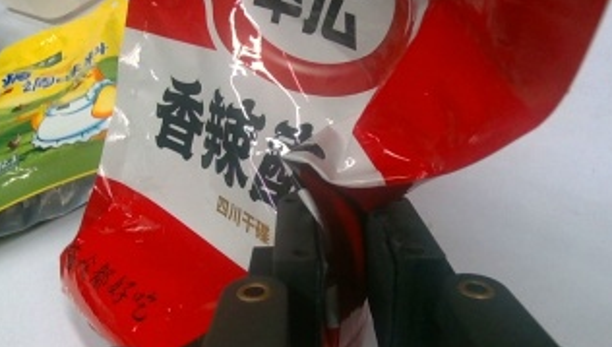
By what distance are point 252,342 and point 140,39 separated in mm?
124

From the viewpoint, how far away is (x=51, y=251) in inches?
7.66

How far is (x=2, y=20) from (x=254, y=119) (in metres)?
0.434

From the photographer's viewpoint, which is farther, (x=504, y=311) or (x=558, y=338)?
(x=558, y=338)

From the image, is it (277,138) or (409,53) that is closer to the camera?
(409,53)

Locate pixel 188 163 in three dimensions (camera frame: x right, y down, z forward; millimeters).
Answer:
(-36, -3, 131)

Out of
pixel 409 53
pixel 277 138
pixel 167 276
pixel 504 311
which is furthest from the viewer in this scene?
pixel 167 276

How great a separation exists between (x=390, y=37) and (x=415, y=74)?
0.034 ft

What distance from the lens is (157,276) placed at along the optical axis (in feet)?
0.418

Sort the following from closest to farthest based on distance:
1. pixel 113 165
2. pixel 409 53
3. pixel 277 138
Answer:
pixel 409 53, pixel 277 138, pixel 113 165

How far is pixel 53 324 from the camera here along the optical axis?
0.549ft

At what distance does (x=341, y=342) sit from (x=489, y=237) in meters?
0.095

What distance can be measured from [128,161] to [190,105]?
0.042m

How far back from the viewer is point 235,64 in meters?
0.114

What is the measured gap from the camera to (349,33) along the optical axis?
9.2 centimetres

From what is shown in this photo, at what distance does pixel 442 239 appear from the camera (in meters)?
0.158

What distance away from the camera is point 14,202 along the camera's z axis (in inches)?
7.65

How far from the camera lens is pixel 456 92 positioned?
77mm

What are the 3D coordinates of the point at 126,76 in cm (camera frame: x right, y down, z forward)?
(-6.5, -3.5, 15.4)

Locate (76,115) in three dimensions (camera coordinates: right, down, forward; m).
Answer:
(-0.121, -0.031, 0.222)

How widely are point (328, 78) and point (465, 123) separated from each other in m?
0.033

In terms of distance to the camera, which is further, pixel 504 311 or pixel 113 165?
pixel 113 165

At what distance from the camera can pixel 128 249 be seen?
14.1 centimetres
